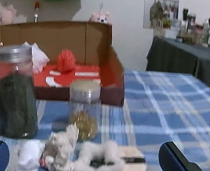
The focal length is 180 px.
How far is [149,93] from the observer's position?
0.42 metres

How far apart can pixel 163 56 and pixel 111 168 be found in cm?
110.4

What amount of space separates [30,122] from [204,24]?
1543 mm

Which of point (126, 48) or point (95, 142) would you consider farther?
point (126, 48)

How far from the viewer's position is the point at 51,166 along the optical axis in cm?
18.3

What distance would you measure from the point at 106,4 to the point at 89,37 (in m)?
0.88

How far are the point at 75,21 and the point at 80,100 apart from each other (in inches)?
14.51

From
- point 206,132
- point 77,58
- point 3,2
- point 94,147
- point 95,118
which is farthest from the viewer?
point 3,2

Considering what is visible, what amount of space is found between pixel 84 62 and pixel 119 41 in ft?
2.91

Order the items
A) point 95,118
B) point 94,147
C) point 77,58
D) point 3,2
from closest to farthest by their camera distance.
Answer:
point 94,147 < point 95,118 < point 77,58 < point 3,2

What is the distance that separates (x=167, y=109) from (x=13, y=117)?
10.94 inches

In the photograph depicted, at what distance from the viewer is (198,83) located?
477mm

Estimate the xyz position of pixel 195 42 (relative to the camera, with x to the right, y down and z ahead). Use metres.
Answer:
(0.662, -0.312, 1.188)

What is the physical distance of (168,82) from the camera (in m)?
0.49

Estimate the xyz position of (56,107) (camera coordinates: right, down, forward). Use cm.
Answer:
(-8.6, 3.9, 31.2)

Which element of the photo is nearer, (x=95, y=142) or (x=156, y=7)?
(x=95, y=142)

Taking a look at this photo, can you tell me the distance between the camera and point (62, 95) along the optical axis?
321mm

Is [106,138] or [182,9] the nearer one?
[106,138]

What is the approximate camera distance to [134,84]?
18.15 inches

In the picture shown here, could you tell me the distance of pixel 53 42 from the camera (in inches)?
21.23

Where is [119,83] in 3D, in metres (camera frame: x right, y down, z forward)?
(0.025, -0.004, 0.322)

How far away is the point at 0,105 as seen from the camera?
208 millimetres

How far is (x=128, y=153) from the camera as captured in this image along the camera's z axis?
0.21 m
